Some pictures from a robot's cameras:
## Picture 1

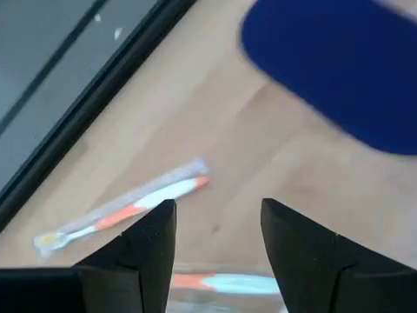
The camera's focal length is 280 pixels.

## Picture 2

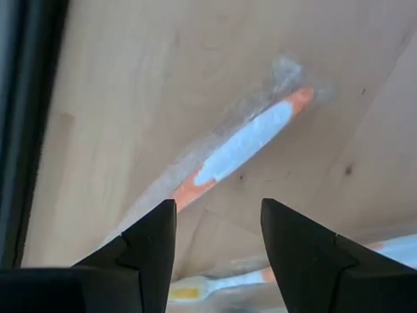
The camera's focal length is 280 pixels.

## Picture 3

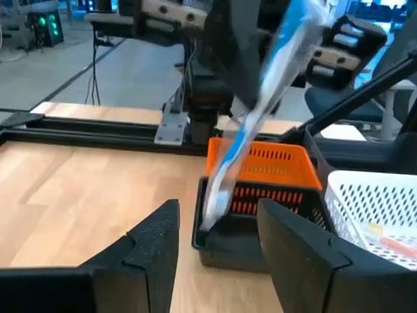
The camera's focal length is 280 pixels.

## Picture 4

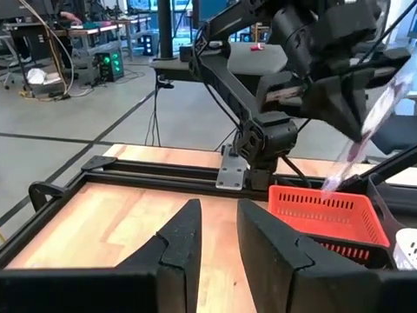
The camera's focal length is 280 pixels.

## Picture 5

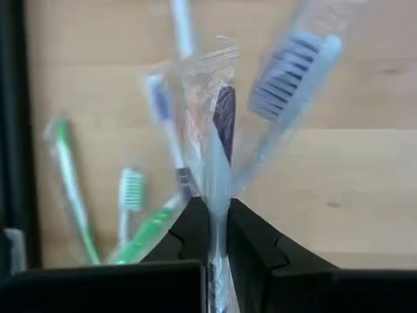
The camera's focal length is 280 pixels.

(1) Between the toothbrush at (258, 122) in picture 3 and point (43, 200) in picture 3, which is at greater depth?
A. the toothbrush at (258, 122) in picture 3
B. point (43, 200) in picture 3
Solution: B. point (43, 200) in picture 3
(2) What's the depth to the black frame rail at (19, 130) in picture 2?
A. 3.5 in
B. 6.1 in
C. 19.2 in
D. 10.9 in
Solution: B. 6.1 in
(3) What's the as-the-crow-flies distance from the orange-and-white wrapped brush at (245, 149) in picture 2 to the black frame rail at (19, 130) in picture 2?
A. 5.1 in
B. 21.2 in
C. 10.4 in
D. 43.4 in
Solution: A. 5.1 in
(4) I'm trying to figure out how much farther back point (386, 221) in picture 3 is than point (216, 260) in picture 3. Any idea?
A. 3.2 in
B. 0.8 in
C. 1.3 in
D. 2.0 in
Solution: A. 3.2 in
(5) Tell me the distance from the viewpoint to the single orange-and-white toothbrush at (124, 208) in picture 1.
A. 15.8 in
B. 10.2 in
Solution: B. 10.2 in
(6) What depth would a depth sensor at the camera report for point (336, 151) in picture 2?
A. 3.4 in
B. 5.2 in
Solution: B. 5.2 in
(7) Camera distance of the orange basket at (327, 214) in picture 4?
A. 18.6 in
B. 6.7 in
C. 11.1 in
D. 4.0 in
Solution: A. 18.6 in
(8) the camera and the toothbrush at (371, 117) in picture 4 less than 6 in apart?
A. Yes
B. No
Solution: B. No
